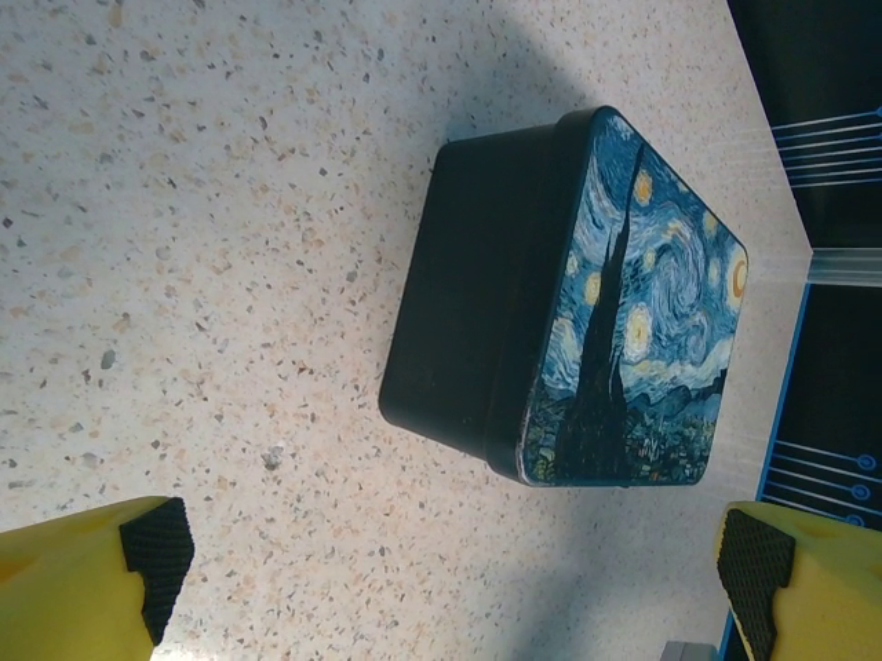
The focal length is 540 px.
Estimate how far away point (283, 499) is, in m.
0.193
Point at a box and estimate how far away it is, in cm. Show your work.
Location: (579, 303)
Opposite edges: (529, 484), (619, 113)
Apparent span = √((619 − 529)² + (484 − 113)²) = 382 px
Actual span ≈ 12.7 cm
Distance = focal length × actual span ÷ apparent span = 540 × 12.7 ÷ 382 = 18.0 cm
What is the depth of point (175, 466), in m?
0.165
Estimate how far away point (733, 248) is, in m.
0.271
